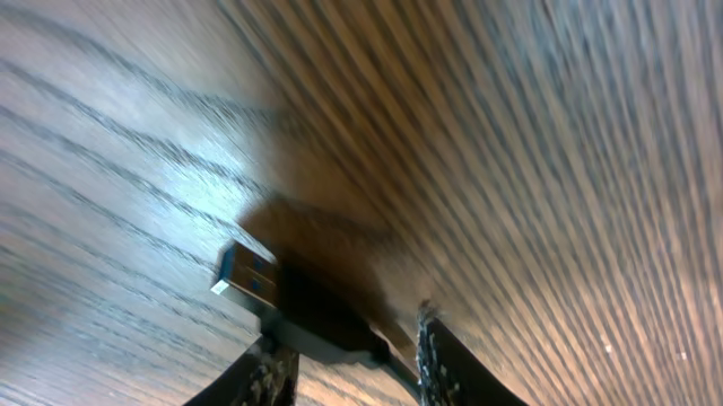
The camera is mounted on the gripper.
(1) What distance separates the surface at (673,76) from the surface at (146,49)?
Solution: Just about 9.3 centimeters.
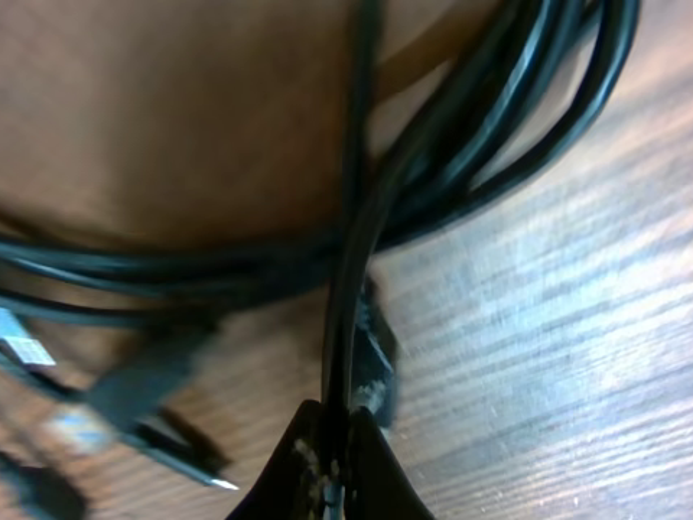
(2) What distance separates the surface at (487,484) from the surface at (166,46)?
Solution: Just about 13.5 centimeters.
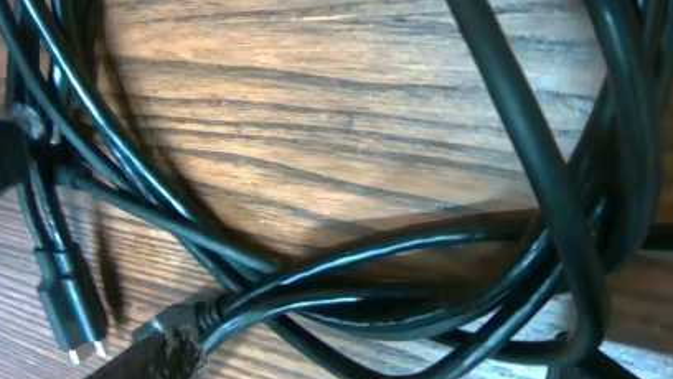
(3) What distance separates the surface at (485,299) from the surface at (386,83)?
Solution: Just about 4.6 centimeters.
